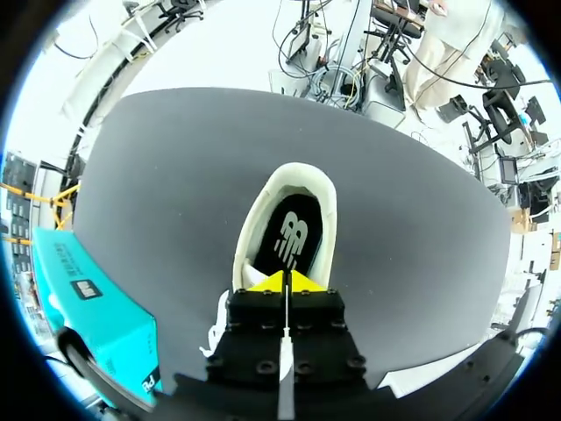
What's the straight distance from the dark insole at (294, 238) over to pixel (337, 259)?
[A] 4.3 cm
[B] 2.1 cm
[C] 9.1 cm
[C]
How far is the dark insole at (294, 238) from me, looking through this camera?
[A] 2.6 cm
[B] 15.9 cm
[C] 4.8 cm
[D] 8.7 cm
[B]
what is distance of pixel (330, 127) to the camera
[A] 51.6 cm
[B] 227.5 cm
[C] 108.3 cm
[D] 24.6 cm
[D]
